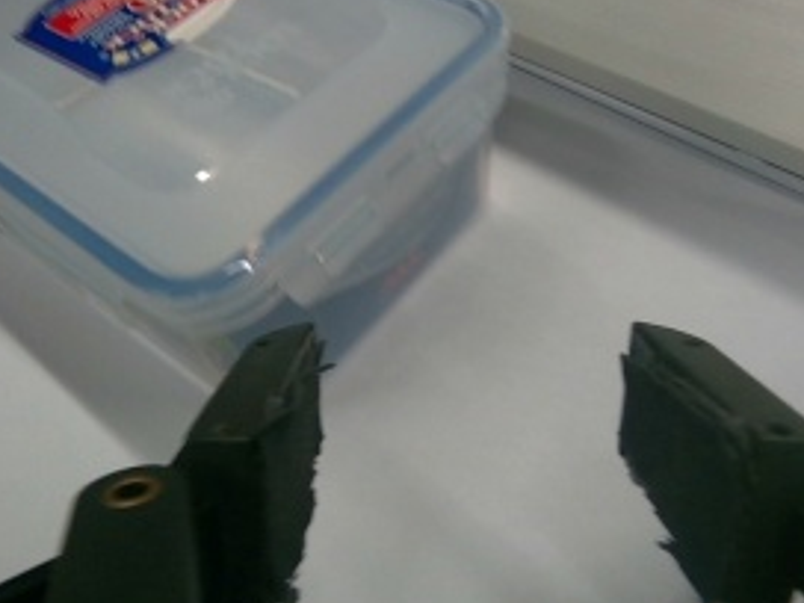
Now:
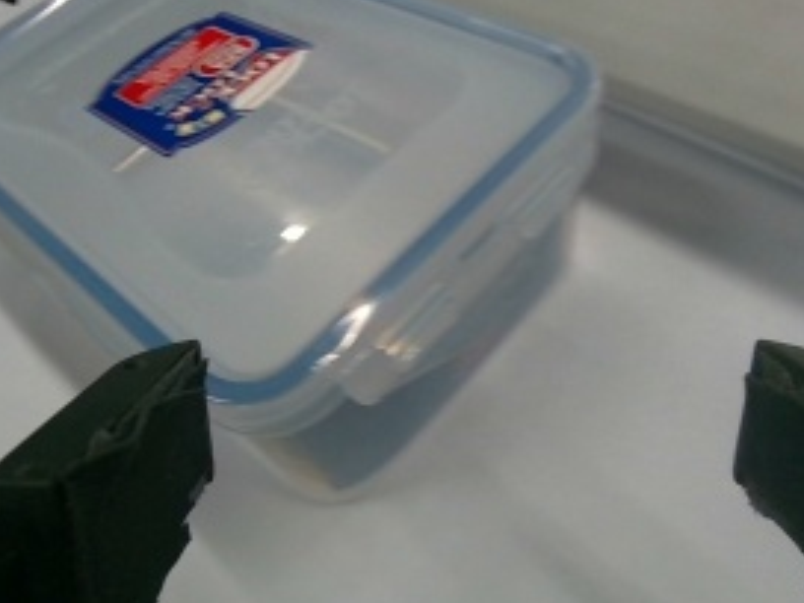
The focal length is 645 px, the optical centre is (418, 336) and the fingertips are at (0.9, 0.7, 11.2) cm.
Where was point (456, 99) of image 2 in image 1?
[379, 38]
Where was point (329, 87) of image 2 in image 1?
[260, 24]
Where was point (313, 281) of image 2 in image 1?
[246, 195]
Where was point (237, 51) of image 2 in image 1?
out of view
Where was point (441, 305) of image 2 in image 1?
[366, 219]
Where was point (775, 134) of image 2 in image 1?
[665, 91]
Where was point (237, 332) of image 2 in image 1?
[176, 239]
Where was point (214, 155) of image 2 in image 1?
[150, 82]
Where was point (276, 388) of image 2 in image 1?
[212, 286]
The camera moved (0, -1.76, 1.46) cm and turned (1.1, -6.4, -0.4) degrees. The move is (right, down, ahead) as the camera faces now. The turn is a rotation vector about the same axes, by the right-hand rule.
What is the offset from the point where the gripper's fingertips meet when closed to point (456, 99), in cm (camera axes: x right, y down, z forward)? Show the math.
In image 1: (379, 38)
Lens distortion: small
Without the rotation = (379, 38) rotated by (-1.1, 6.4, 0.4) degrees = (453, 53)
Disparity in y = 53 - 99 = -46 px
Pixels from centre = 53 - 336 = -283 px
Depth = (focal length · move down - pixels from centre · move ahead) / disparity = (645 · (-1.76) - (-283) · 1.46) / (-46) = (-1135.2 - (-413.18)) / (-46) = -722.02 / (-46) = 15.7 cm
Right of the camera = (x - centre x) · depth / focal length = (456 - 418) · 15.7 / 645 = 0.9 cm
Down from the camera = (y - centre y) · depth / focal length = (99 - 336) · 15.7 / 645 = -5.8 cm
From the fingertips = (right, down, depth) - fingertips = (0.9, -5.8, 15.7) - (0.9, 0.7, 11.2) = (0.0, -6.5, 4.5) cm
Would closing now pinch that exact spot? no
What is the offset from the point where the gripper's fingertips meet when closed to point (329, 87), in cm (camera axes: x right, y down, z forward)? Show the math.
In image 1: (260, 24)
Lens distortion: small
Without the rotation = (260, 24) rotated by (-1.1, 6.4, 0.4) degrees = (338, 44)
Disparity in y = 44 - 87 = -43 px
Pixels from centre = 44 - 336 = -292 px
Depth = (focal length · move down - pixels from centre · move ahead) / disparity = (645 · (-1.76) - (-292) · 1.46) / (-43) = (-1135.2 - (-426.32)) / (-43) = -708.88 / (-43) = 16.5 cm
Right of the camera = (x - centre x) · depth / focal length = (329 - 418) · 16.5 / 645 = -2.3 cm
Down from the camera = (y - centre y) · depth / focal length = (87 - 336) · 16.5 / 645 = -6.4 cm
From the fingertips = (right, down, depth) - fingertips = (-2.3, -6.4, 16.5) - (0.9, 0.7, 11.2) = (-3.2, -7.1, 5.3) cm
Would closing now pinch that exact spot? no
